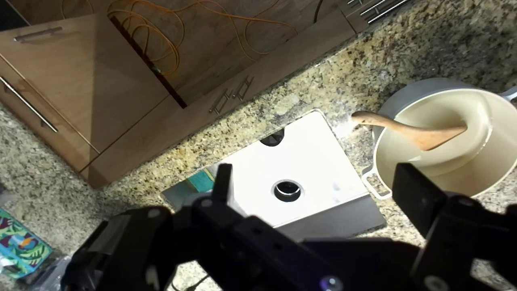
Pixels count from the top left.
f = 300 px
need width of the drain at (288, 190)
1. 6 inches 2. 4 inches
2
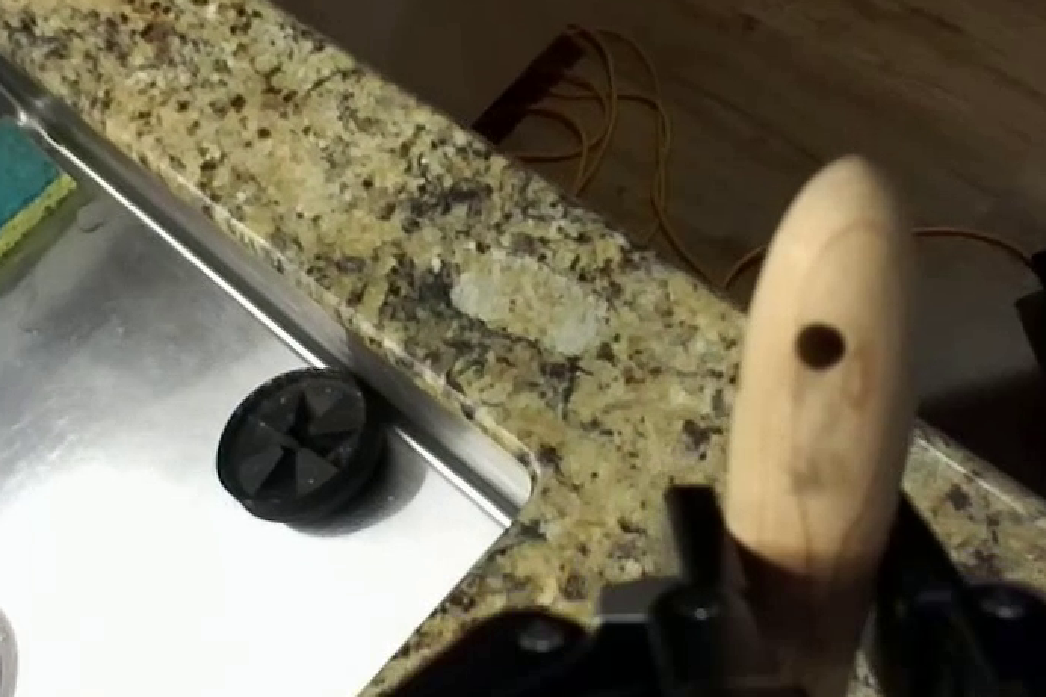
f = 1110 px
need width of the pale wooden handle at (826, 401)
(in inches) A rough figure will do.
1 inch.
